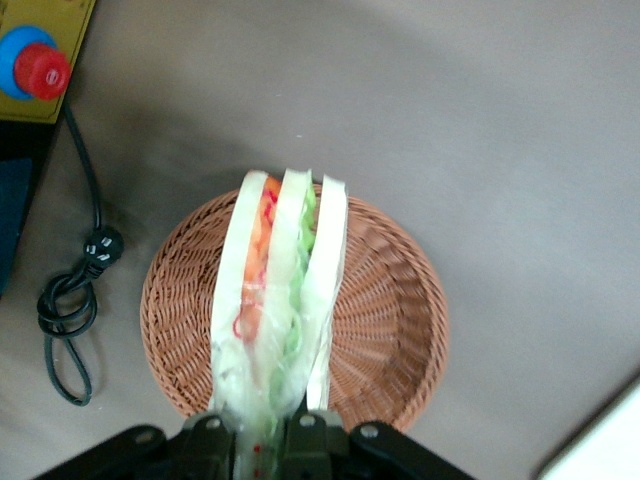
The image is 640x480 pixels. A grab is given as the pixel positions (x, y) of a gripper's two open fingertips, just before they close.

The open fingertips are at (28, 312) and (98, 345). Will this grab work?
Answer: No

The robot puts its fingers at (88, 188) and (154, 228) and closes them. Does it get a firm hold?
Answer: No

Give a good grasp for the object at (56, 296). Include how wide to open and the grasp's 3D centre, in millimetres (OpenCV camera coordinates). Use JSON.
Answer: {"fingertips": [[57, 261], [106, 288]], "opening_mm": 59, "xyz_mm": [-260, 33, 417]}

